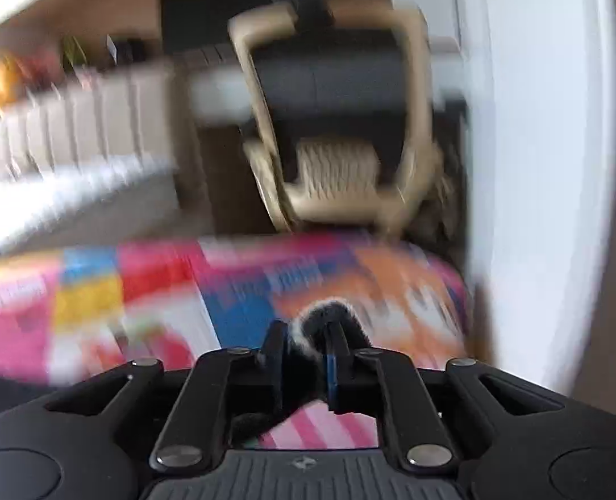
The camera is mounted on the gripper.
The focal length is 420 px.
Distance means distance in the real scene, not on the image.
Straight-line distance, the point at (576, 119) to the point at (568, 159): 1.0 inches.
Measured from the camera, the point at (274, 140) is 43.3 inches away.
Of the point at (363, 219) and the point at (568, 159), the one in front from the camera's view is the point at (568, 159).
In camera coordinates, the point at (423, 349) has a depth of 15.1 inches.
The point at (407, 184) has a depth from the camera of 37.9 inches.
Between the point at (407, 184) and the point at (363, 219), the distance is 5.6 inches.
Of the point at (576, 119) and the point at (333, 110), the one farther from the camera is the point at (333, 110).
